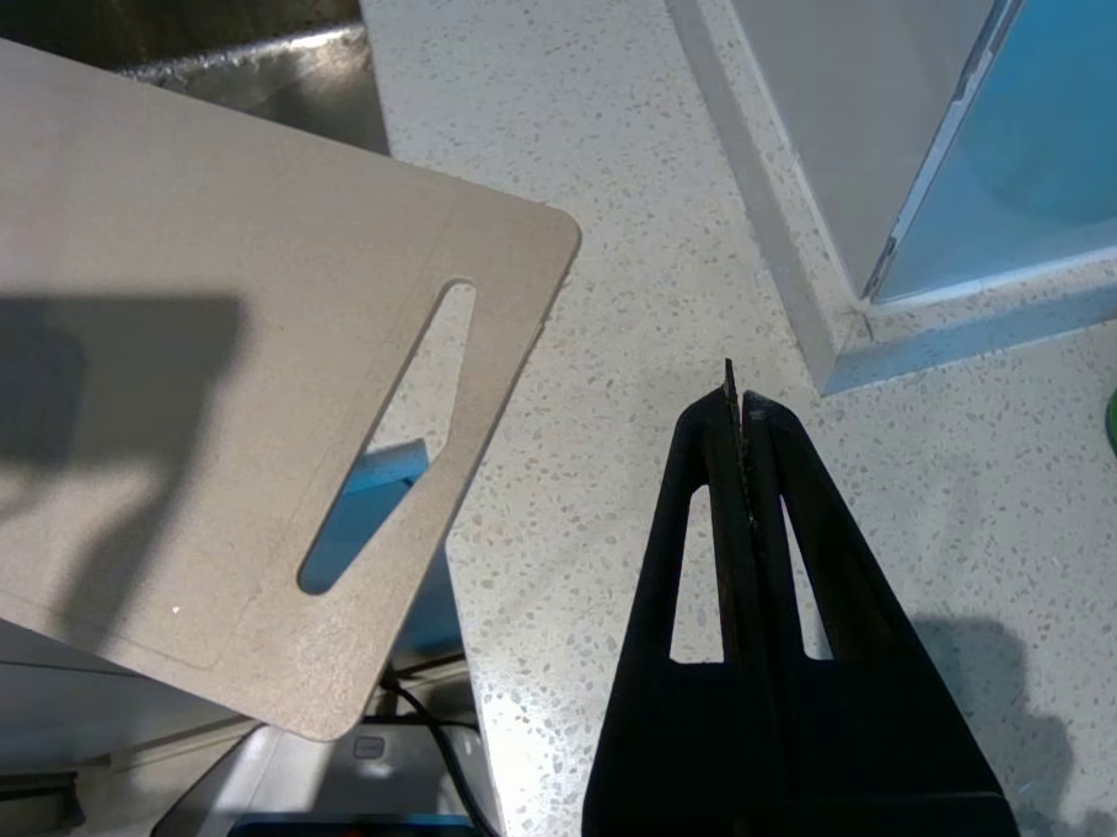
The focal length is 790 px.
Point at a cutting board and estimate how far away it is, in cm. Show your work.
Location: (166, 268)
Edges: (73, 645), (237, 114)
Size in the image = √((237 − 73)² + (645 − 114)²) = 556 px
Actual size ≈ 25.3 cm
Depth = focal length × actual size / size in the image = 790 × 25.3 / 556 = 35.9 cm
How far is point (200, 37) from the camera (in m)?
0.67
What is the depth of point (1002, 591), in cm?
33.2
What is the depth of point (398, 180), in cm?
38.5
